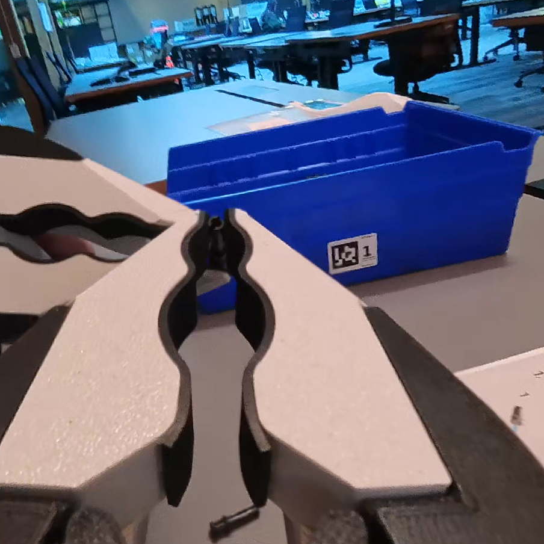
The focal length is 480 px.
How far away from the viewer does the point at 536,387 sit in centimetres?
29.7

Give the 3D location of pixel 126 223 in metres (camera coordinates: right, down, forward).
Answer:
(-0.051, -0.017, 0.162)

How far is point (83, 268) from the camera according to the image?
0.156 metres

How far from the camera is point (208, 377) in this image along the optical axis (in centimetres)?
33.2

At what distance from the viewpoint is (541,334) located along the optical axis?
341mm

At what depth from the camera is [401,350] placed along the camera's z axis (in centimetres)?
8.9

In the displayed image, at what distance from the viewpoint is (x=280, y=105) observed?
3.817ft

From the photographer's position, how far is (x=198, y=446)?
0.912ft

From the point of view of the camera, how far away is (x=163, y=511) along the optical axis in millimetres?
243

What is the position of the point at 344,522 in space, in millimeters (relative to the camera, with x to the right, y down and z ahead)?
(8, 30, 62)

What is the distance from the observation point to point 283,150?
21.19 inches
